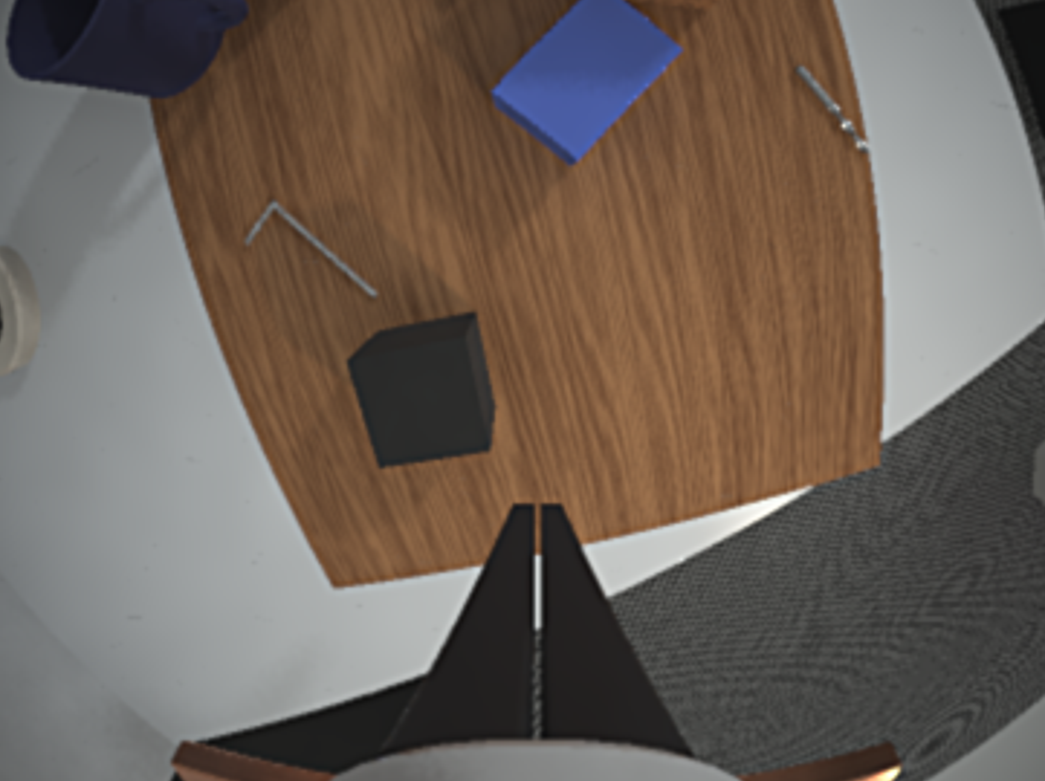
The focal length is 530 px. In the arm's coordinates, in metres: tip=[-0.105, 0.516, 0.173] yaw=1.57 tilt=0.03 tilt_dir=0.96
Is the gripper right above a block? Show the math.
Block: pixel (424, 391)
Spot straight below the gripper: (530, 369)
Offset right in the image ≈ -0.044 m
Offset up in the image ≈ 0.007 m (as if seen from straight overhead; perspective puts the point's pixel below the landing spot)
Image right, in the arm's axes = (cos(yaw), sin(yaw)) = (cos(1.57), sin(1.57)) = (0.001, 1.000)
Image up, in the arm's axes = (-sin(yaw), cos(yaw)) = (-1.000, 0.001)
Move = offset right × image right + offset up × image up = -0.044 × (0.001, 1.000) + 0.007 × (-1.000, 0.001) = (-0.007, -0.044) m
New position = tip + move = (-0.105, 0.516) + (-0.007, -0.044) = (-0.112, 0.472) m
Distance to move = √((-0.007)² + (-0.044)²) = 0.045 m
Lined up (within 0.02 m)? 0.045 ≥ 0.02, so no
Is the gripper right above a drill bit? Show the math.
Drill bit: pixel (823, 96)
Spot straight below the gripper: (530, 369)
Offset right in the image ≈ 0.148 m
Offset up in the image ≈ 0.149 m
Image right, in the arm's axes = (cos(yaw), sin(yaw)) = (cos(1.57), sin(1.57)) = (0.001, 1.000)
Image up, in the arm's axes = (-sin(yaw), cos(yaw)) = (-1.000, 0.001)
Move = offset right × image right + offset up × image up = 0.148 × (0.001, 1.000) + 0.149 × (-1.000, 0.001) = (-0.149, 0.148) m
New position = tip + move = (-0.105, 0.516) + (-0.149, 0.148) = (-0.254, 0.664) m
Distance to move = √((-0.149)² + 0.148²) = 0.210 m
Lined up (within 0.02 m)? 0.210 ≥ 0.02, so no
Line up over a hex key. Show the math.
Hex key: pixel (311, 241)
Spot straight below the gripper: (530, 369)
Offset right in the image ≈ -0.107 m
Offset up in the image ≈ 0.069 m
Image right, in the arm's axes = (cos(yaw), sin(yaw)) = (cos(1.57), sin(1.57)) = (0.001, 1.000)
Image up, in the arm's axes = (-sin(yaw), cos(yaw)) = (-1.000, 0.001)
Move = offset right × image right + offset up × image up = -0.107 × (0.001, 1.000) + 0.069 × (-1.000, 0.001) = (-0.069, -0.107) m
New position = tip + move = (-0.105, 0.516) + (-0.069, -0.107) = (-0.174, 0.409) m
Distance to move = √((-0.069)² + (-0.107)²) = 0.127 m
Lined up before moving (within 0.02 m)? 0.127 ≥ 0.02, so no
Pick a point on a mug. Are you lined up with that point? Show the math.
Mug: pixel (123, 24)
Spot straight below the gripper: (530, 369)
Offset right in the image ≈ -0.161 m
Offset up in the image ≈ 0.177 m
Image right, in the arm's axes = (cos(yaw), sin(yaw)) = (cos(1.57), sin(1.57)) = (0.001, 1.000)
Image up, in the arm's axes = (-sin(yaw), cos(yaw)) = (-1.000, 0.001)
Move = offset right × image right + offset up × image up = -0.161 × (0.001, 1.000) + 0.177 × (-1.000, 0.001) = (-0.177, -0.161) m
New position = tip + move = (-0.105, 0.516) + (-0.177, -0.161) = (-0.282, 0.355) m
Distance to move = √((-0.177)² + (-0.161)²) = 0.239 m
Lined up (within 0.02 m)? 0.239 ≥ 0.02, so no
